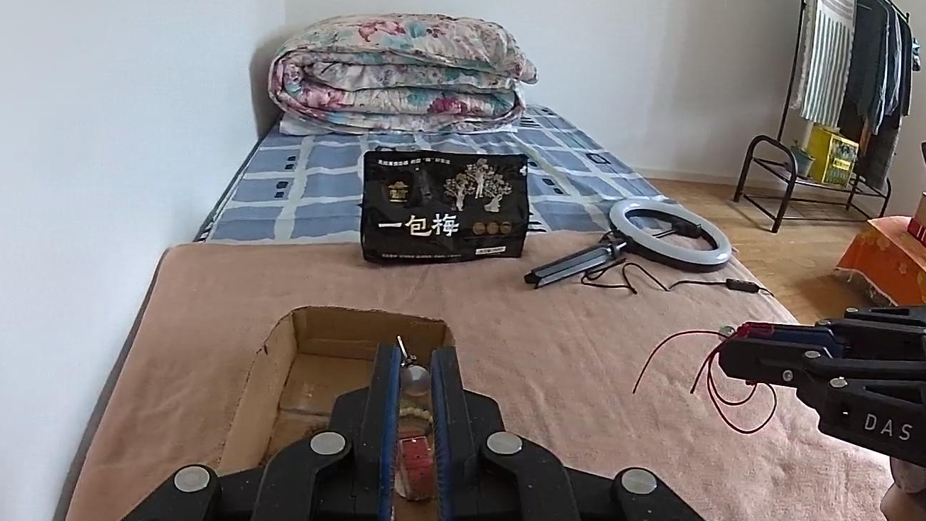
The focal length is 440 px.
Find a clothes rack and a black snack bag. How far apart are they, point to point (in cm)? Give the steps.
Clothes rack: at (779, 168), depth: about 154.3 cm
Black snack bag: at (432, 207), depth: about 59.5 cm
Difference across the image: about 177.9 cm
Depth difference = 154.3 - 59.5 = 94.8 cm
Distance = sqrt(difference across the image^2 + depth difference^2) = sqrt(177.9^2 + 94.8^2) = 201.6 cm
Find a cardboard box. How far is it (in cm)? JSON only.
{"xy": [317, 355], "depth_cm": 45.1}
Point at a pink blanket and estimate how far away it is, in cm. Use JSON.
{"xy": [558, 355], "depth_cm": 47.3}
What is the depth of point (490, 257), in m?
0.638
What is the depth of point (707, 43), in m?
1.571
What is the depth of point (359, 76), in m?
1.106
